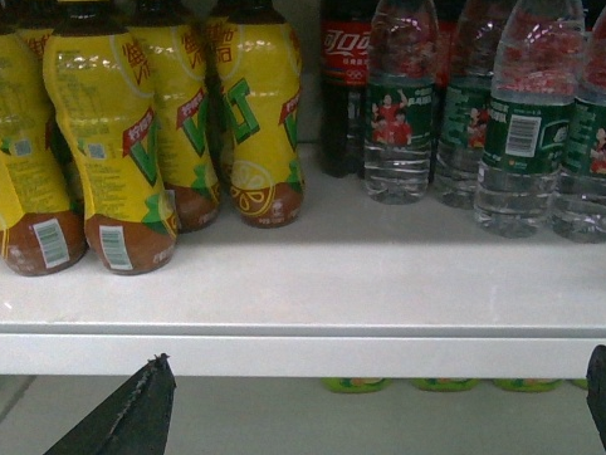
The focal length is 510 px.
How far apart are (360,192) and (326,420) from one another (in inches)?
10.36

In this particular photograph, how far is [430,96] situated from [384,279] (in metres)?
0.184

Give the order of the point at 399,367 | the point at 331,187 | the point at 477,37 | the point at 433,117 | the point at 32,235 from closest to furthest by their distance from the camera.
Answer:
the point at 399,367, the point at 32,235, the point at 477,37, the point at 433,117, the point at 331,187

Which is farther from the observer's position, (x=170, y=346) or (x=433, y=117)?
(x=433, y=117)

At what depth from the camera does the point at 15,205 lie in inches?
14.33

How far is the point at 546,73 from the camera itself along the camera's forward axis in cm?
37.0

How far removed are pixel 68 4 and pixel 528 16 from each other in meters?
0.307

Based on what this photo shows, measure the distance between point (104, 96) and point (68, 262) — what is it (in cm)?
14.2

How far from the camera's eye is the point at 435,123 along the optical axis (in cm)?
48.1

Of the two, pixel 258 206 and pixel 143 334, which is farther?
pixel 258 206

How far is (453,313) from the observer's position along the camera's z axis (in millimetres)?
338

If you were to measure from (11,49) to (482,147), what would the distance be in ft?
1.189

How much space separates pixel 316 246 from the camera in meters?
0.425

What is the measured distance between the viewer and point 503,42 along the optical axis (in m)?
0.384

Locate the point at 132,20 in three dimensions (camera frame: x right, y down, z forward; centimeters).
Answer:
(-12.1, -14.7, 37.8)

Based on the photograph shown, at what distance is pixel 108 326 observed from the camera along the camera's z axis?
0.338 meters

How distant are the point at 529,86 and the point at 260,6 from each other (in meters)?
0.208

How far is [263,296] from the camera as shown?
363 millimetres

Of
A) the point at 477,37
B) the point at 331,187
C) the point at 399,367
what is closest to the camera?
the point at 399,367

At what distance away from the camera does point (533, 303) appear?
34.5cm

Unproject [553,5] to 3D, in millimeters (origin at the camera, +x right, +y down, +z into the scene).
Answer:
(179, -158, 362)

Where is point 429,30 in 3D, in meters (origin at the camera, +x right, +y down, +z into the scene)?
(0.107, -0.167, 0.437)

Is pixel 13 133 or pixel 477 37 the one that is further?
pixel 477 37
